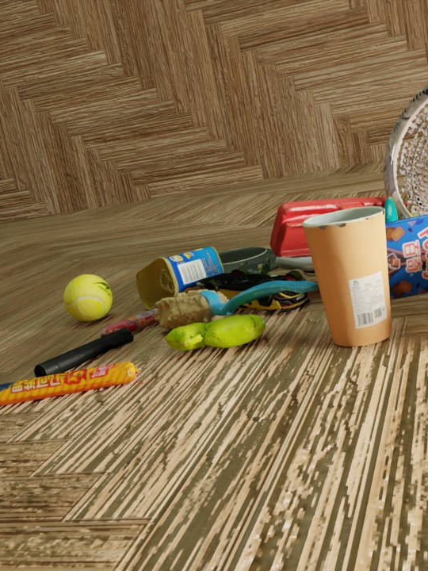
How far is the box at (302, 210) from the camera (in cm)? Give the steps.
Opposite edges: (273, 228), (398, 218)
True span ~ 16.4 cm
Span in the image = sqrt((398 - 273)**2 + (228 - 218)**2) = 125 px
Focal length ~ 730 px
Distance from the camera = focal length * true span / span in the image = 730 * 16.4 / 125 = 95.8 cm
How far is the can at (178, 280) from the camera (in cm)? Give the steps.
Opposite edges: (138, 292), (217, 253)
True span ~ 12.1 cm
Span in the image = sqrt((217 - 138)**2 + (292 - 253)**2) = 88 px
Distance from the camera = focal length * true span / span in the image = 730 * 12.1 / 88 = 100.4 cm
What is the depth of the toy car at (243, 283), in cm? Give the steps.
Opposite edges: (199, 281), (304, 280)
True span ~ 13.0 cm
Span in the image = sqrt((304 - 199)**2 + (281 - 280)**2) = 105 px
Distance from the camera = focal length * true span / span in the image = 730 * 13.0 / 105 = 90.4 cm
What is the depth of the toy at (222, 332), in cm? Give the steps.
Opposite edges: (168, 344), (265, 324)
True span ~ 10.4 cm
Span in the image = sqrt((265 - 168)**2 + (344 - 324)**2) = 99 px
Distance from the camera = focal length * true span / span in the image = 730 * 10.4 / 99 = 76.7 cm
